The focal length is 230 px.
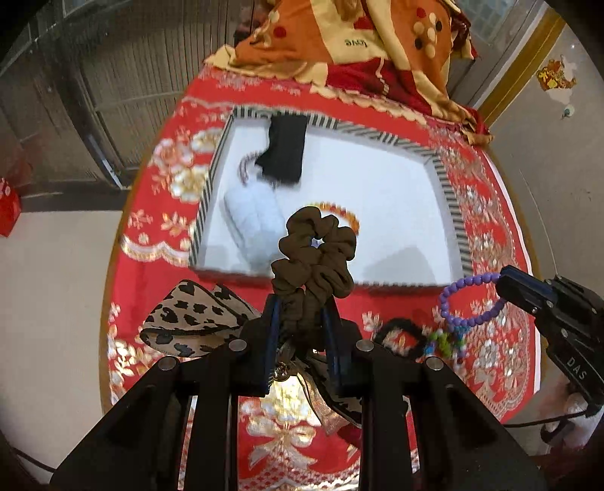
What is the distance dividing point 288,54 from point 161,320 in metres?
0.516

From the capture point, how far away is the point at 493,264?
308mm

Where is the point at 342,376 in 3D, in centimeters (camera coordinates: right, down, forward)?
(1.4, 4.2, 6.7)

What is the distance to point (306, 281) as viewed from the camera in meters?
0.113

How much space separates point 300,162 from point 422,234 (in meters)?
0.189

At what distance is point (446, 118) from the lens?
17.34 inches

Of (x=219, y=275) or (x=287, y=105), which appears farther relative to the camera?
(x=287, y=105)

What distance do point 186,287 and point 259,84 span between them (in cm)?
40.8

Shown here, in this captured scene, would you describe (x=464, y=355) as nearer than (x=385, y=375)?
No

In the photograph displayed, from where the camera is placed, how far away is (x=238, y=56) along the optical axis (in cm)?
35.1

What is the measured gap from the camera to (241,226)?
0.211 meters

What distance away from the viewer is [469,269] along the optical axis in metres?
0.244

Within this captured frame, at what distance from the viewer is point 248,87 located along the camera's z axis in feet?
1.151

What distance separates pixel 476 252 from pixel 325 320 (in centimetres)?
35.5

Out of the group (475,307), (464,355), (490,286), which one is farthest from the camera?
(490,286)

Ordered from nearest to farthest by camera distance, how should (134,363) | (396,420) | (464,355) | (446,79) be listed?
(396,420)
(134,363)
(464,355)
(446,79)

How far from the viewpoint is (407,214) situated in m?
0.294

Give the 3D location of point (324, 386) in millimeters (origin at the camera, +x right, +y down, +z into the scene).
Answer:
(12, 67, 97)

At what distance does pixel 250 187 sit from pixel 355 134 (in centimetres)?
19.4

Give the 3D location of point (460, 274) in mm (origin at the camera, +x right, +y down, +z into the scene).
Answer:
(218, 36, 258)

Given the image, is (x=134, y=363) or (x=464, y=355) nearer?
(x=134, y=363)

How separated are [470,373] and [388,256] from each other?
220 mm

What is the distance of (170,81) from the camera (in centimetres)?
57.6
